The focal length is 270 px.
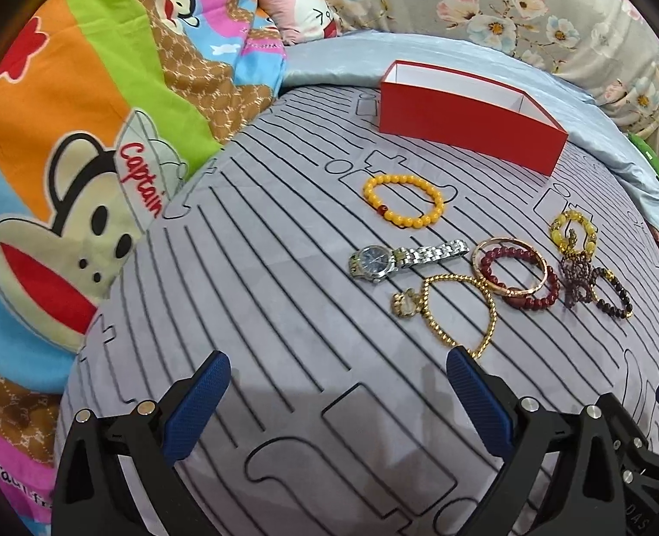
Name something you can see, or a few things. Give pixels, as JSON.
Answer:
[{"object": "gold bracelet", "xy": [460, 311]}]

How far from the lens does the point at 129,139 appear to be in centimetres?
17.4

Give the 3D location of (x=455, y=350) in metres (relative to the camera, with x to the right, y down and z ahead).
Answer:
(0.055, 0.036, 0.104)

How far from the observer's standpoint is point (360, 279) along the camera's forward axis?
0.547ft

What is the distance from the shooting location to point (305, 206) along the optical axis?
8.14 inches

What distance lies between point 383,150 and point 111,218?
27.4 cm

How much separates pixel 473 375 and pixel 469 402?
12mm

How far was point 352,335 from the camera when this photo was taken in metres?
0.145

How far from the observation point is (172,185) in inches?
9.55

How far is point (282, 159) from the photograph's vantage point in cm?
25.0

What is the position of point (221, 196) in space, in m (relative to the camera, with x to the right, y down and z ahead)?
(-0.099, -0.066, 0.223)

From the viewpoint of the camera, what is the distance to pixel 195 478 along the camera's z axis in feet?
0.310

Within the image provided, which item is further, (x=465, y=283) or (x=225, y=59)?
(x=225, y=59)

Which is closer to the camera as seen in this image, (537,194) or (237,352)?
(237,352)

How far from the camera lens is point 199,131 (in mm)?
296

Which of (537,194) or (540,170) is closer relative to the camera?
(537,194)

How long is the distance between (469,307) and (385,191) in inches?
4.62

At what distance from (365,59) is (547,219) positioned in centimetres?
48.2
